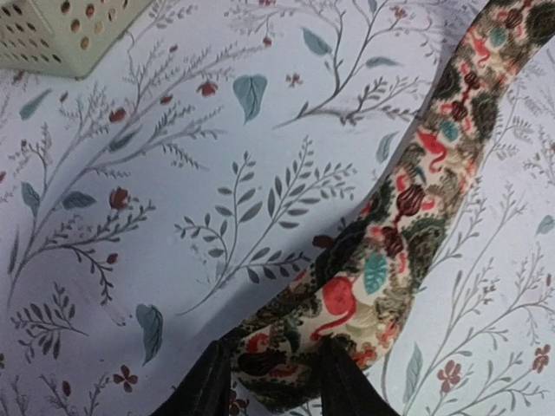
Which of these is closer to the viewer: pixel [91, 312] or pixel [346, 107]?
pixel [91, 312]
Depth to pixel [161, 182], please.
138 mm
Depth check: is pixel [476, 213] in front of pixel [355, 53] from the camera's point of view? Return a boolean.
true
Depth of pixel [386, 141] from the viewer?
148 mm
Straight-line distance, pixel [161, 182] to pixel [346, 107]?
105 mm
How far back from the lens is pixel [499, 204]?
138 mm
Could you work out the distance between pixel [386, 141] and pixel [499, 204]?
80 mm
